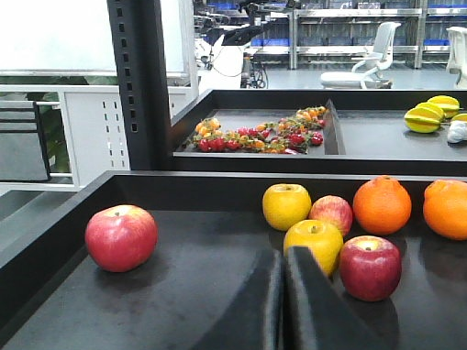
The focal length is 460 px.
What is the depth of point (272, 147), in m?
1.116
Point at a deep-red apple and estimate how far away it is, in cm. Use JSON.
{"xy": [121, 232], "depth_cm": 61.8}
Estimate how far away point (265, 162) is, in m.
0.912
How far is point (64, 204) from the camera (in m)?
0.720
